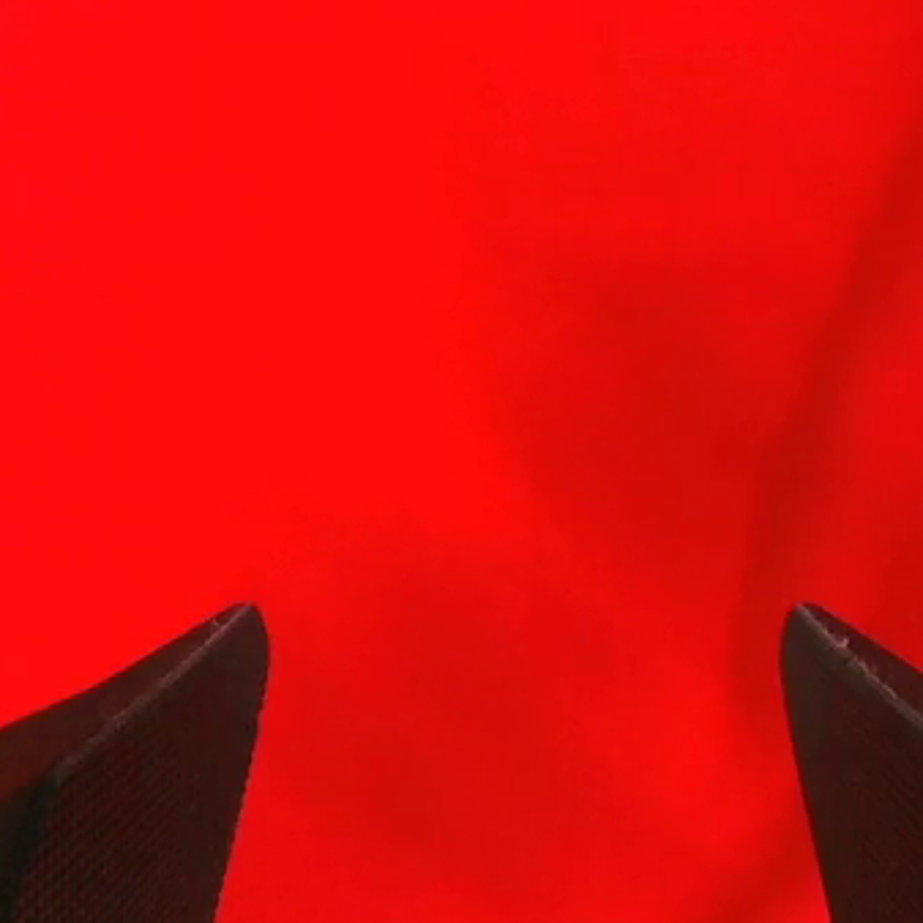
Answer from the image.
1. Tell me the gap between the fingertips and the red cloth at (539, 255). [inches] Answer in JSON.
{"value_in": 4.2}
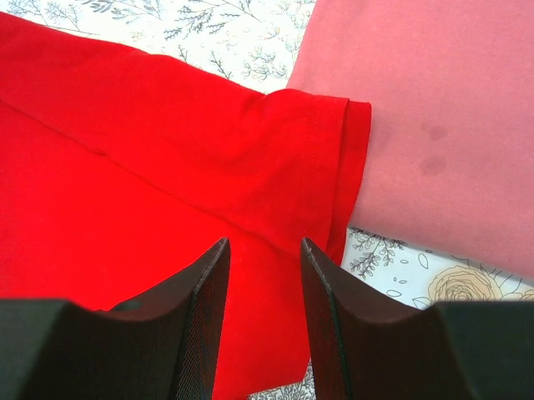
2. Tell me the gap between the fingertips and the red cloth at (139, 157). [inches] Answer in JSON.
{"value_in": 6.4}
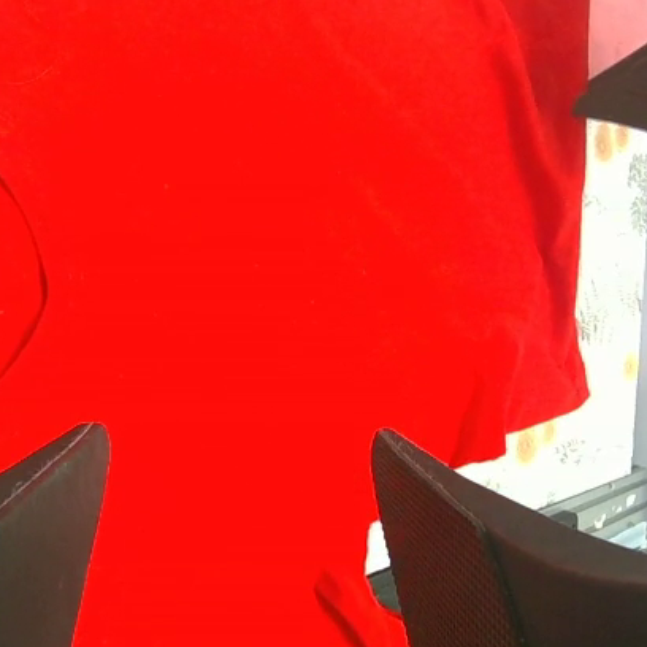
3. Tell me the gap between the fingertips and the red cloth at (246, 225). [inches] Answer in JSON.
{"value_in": 8.7}
